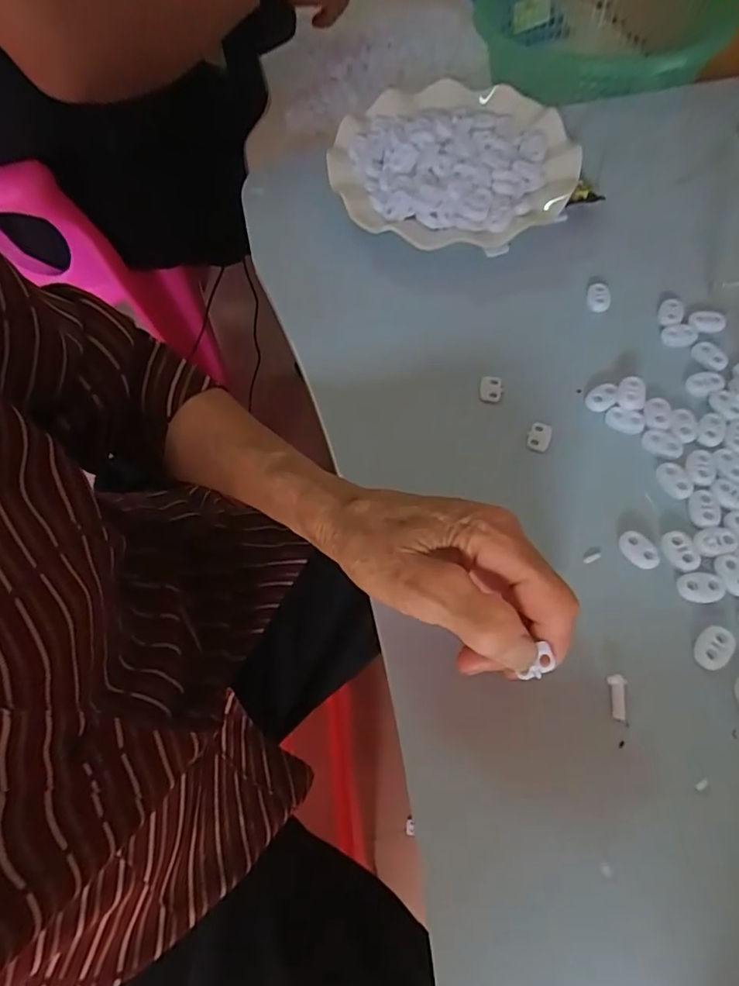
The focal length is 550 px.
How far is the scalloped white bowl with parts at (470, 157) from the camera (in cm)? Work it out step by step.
Edges: (327, 168), (581, 168)
Physical size: about 18.6 cm
Size in the image = 581 - 327 = 254 px
Distance from the camera = focal length * physical size / size in the image = 550 * 18.6 / 254 = 40.3 cm
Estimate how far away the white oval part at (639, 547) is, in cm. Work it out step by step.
Edges: (621, 534), (657, 567)
Physical size: about 2.5 cm
Size in the image = sqrt((657 - 621)^2 + (567 - 534)^2) = 49 px
Distance from the camera = focal length * physical size / size in the image = 550 * 2.5 / 49 = 28.1 cm
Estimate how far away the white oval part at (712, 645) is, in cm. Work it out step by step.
Edges: (714, 625), (714, 671)
Physical size: about 2.2 cm
Size in the image = 671 - 625 = 46 px
Distance from the camera = focal length * physical size / size in the image = 550 * 2.2 / 46 = 26.3 cm
